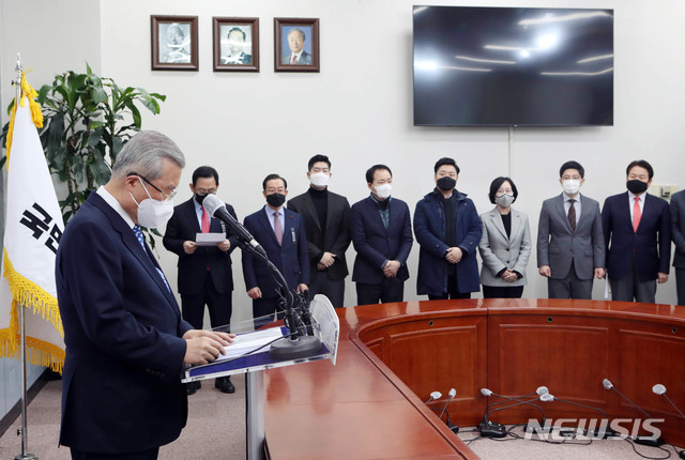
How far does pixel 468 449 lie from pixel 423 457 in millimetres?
115

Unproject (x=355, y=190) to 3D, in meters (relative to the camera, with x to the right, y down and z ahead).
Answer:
(0.12, -0.35, 5.22)

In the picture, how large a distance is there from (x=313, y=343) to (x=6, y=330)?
2339 millimetres

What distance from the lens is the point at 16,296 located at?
9.12 ft

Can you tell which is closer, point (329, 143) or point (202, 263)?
point (202, 263)

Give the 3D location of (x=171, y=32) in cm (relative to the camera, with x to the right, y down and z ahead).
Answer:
(-143, -166, 495)

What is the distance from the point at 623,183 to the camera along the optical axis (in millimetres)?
5480

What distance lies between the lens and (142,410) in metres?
1.33

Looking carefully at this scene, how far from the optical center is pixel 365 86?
17.1 ft

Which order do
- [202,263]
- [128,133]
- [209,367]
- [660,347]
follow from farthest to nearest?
[128,133], [202,263], [660,347], [209,367]

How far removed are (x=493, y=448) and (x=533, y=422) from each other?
41cm

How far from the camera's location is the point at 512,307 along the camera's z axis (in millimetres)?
3332

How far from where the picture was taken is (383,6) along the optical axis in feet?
17.1

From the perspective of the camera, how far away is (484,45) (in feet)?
17.3

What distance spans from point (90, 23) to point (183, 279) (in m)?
2.21

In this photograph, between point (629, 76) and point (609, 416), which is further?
point (629, 76)

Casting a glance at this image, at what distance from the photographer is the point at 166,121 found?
4.98 m

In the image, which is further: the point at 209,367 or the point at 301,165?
the point at 301,165

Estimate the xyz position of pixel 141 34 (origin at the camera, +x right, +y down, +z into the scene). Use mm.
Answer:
(-1677, -1632, 4926)

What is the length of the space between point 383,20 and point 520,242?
2.32 meters

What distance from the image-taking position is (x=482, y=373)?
330 cm

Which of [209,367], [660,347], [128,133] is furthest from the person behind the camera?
[128,133]

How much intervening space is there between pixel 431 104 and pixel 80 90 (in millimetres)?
2831
